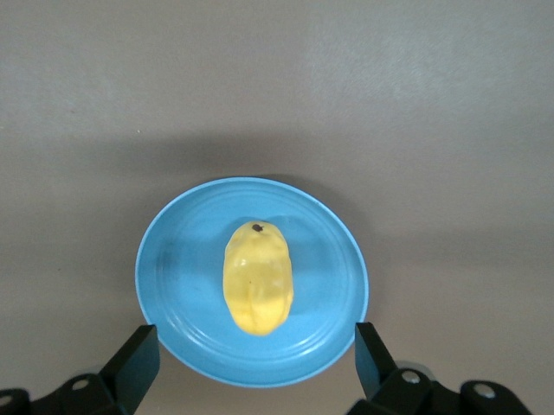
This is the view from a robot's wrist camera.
If you stretched a string from the plate near (x=173, y=259) straight to pixel (x=474, y=231), how long would it be? Tell me briefly.
Answer: Straight line: 25.6 cm.
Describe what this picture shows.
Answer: A yellow, oblong object with a dark spot at one end sits on a round blue plate on a greyish surface, with two black gripper fingers at the bottom edge.
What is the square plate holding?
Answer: The plate is round; it holds a yellow, oblong object.
How far is pixel (x=62, y=233) from where the picture was taken? Answer in a sentence.
Answer: It's about 31.0 cm away.
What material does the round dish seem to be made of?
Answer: It seems to be made of smooth plastic.
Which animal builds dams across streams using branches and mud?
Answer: The beaver builds dams from branches and mud.
Work out how far pixel (x=517, y=165) is from pixel (x=204, y=44). Tell me briefly.
Answer: Looks like 25.8 cm.
